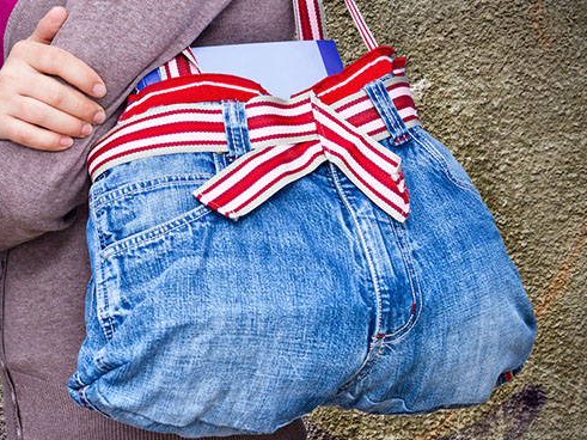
What would a ruler say the striped bow @ (301, 154) is, lengthwise? Reply in plain English. -> The span of the striped bow @ (301, 154) along its longest direction is 182 mm.
Give me a length estimate for the belt loop @ (387, 111). Reply in plain English. -> End to end, the belt loop @ (387, 111) spans about 64 mm.
What distance separates the jeans waistband @ (275, 133) from the camera? Reply in plain English. -> From the lens, the jeans waistband @ (275, 133) is about 876 mm away.
